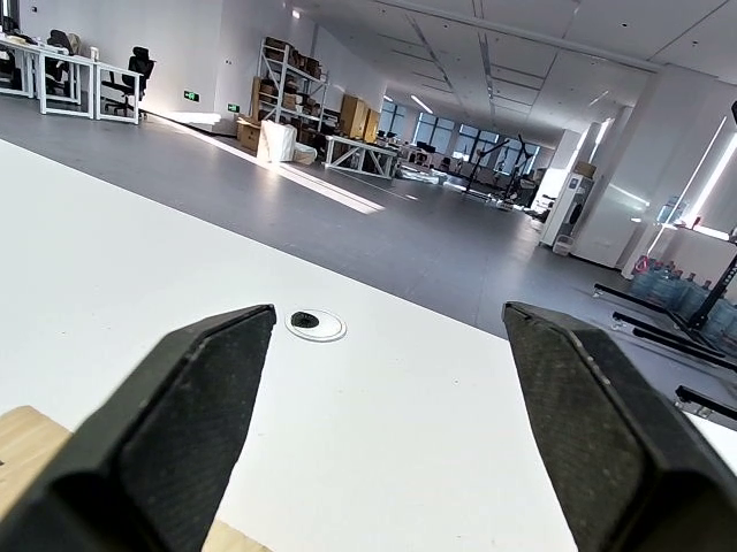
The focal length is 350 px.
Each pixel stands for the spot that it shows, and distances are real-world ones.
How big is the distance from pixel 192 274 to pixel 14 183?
312 millimetres

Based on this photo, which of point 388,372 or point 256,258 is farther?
point 256,258

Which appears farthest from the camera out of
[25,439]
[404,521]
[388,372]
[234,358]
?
[388,372]

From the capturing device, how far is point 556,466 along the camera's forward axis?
7.2 centimetres

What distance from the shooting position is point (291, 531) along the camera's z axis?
0.549 feet

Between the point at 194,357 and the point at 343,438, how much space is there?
18.2 cm

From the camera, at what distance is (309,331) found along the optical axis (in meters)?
0.324

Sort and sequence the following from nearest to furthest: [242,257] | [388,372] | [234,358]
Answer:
[234,358], [388,372], [242,257]

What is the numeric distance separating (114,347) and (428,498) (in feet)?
0.762

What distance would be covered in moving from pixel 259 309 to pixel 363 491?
149mm

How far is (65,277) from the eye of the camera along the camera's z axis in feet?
0.985

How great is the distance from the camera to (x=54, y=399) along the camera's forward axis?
7.73 inches

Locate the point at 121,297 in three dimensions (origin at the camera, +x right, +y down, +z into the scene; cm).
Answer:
(-22.2, 0.3, 29.8)

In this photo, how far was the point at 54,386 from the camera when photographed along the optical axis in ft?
0.667

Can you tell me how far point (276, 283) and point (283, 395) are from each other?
179 mm

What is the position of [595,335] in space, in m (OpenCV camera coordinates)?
(0.041, 0.008, 0.068)

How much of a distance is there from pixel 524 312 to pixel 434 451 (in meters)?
0.179

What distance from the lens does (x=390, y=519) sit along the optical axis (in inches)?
7.35

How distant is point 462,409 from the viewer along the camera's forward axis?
281 millimetres

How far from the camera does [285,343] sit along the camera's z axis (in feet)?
0.976

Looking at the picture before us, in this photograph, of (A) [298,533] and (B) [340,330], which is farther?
(B) [340,330]

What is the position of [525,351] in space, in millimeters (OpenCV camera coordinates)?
(35, 14, 87)
